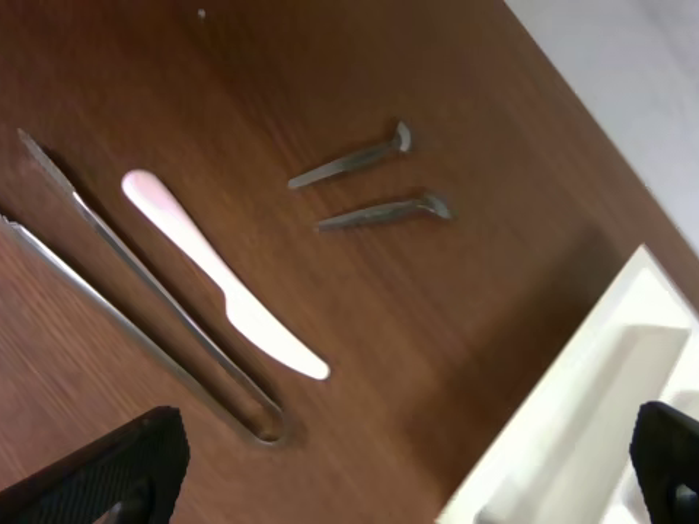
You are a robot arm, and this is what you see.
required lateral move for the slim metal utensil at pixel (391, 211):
Left.
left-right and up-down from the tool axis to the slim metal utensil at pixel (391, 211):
0.02 m left; 0.06 m down.
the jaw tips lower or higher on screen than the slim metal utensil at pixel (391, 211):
Lower.
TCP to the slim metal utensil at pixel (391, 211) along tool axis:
0.29 m.
